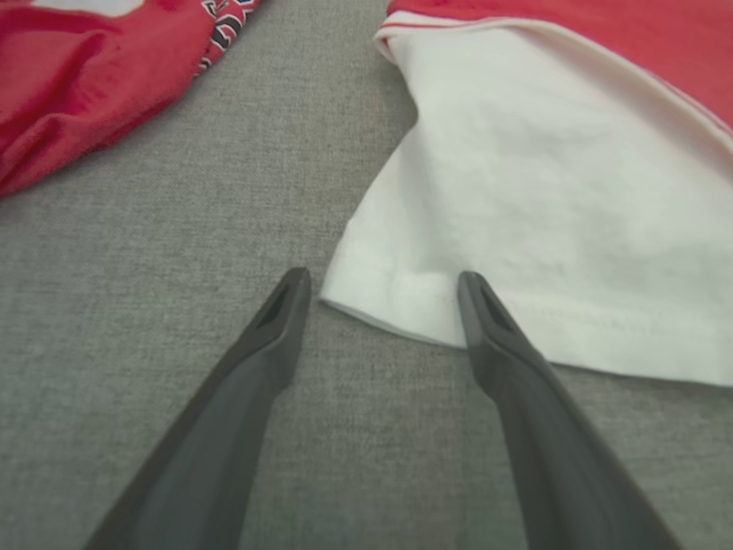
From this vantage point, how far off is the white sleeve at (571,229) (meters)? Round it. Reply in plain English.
The white sleeve at (571,229) appears at a camera distance of 0.10 metres.

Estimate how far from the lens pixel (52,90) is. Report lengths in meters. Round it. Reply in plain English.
Seen from the camera, pixel (52,90) lies at a depth of 0.11 metres.

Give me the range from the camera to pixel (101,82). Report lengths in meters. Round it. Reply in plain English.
Pixel (101,82) has a depth from the camera of 0.11 metres.

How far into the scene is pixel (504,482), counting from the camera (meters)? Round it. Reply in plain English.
From the look of it, pixel (504,482) is 0.09 metres from the camera.

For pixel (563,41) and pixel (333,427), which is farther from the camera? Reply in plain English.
As for pixel (563,41) and pixel (333,427), the farther away is pixel (563,41).

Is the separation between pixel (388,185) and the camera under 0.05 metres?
no

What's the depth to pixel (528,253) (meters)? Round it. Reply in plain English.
The estimated depth of pixel (528,253) from the camera is 0.10 metres.

